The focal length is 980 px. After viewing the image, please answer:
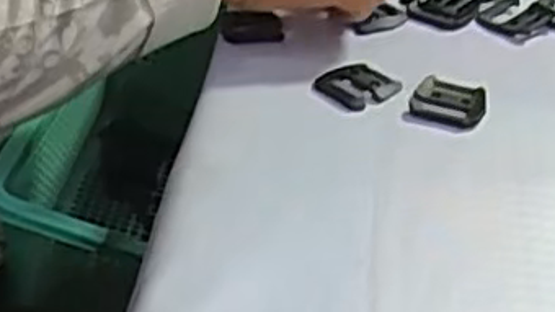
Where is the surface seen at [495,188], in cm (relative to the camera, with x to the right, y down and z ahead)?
(10.1, 1.5, 46.8)

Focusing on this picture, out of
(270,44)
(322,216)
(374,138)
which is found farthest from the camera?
(270,44)

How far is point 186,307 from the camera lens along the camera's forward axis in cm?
38.9

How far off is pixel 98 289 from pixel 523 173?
10.54 inches

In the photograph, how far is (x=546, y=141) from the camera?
510 millimetres

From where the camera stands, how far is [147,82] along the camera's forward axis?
0.78 metres

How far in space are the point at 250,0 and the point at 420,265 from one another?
0.724 feet

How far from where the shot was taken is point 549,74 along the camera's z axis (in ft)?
1.89

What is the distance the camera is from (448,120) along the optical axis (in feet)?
1.71

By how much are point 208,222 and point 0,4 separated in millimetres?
137

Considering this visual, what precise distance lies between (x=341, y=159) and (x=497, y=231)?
8.4 centimetres

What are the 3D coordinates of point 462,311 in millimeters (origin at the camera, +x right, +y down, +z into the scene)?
(73, 61, 397)

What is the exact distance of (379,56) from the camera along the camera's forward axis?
1.903ft

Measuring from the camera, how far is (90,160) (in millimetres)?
786

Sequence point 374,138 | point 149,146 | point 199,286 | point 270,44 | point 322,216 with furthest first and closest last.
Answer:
point 149,146
point 270,44
point 374,138
point 322,216
point 199,286

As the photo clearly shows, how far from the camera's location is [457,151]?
49.5cm

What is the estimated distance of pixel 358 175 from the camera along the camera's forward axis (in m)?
0.47

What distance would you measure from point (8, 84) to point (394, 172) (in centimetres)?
18.6

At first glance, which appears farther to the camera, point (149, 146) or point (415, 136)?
point (149, 146)

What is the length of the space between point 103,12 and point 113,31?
11mm

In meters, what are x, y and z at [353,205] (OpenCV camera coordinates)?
(0.034, 0.022, 0.448)

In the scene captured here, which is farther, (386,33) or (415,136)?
(386,33)
